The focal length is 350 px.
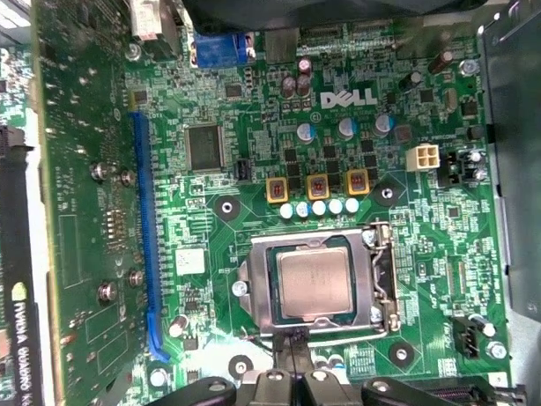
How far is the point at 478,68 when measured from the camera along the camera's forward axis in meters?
0.164

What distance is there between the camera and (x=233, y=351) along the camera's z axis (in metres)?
0.163

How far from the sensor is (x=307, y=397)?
95mm

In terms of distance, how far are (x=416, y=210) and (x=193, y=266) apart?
108 millimetres

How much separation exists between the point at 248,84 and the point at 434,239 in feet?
0.374

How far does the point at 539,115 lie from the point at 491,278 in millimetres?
74

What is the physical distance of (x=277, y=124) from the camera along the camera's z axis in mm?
165

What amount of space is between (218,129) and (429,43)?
0.339 ft

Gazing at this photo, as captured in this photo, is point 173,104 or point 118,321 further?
point 173,104

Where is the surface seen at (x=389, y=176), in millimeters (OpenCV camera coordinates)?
(56, -12, 164)

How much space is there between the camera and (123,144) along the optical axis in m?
0.142

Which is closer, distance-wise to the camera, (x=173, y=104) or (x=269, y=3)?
(x=269, y=3)

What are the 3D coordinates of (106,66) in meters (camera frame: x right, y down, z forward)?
(-0.063, -0.052, 0.132)

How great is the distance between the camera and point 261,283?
16.0 centimetres

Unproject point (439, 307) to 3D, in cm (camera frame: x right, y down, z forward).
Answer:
(7.9, 4.9, 16.2)

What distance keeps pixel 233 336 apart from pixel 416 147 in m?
0.119

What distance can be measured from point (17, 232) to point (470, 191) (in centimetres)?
17.8

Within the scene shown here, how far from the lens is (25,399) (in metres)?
0.093

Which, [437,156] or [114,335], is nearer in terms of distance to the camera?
[114,335]

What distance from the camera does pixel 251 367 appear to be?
0.531 feet

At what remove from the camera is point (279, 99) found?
166mm
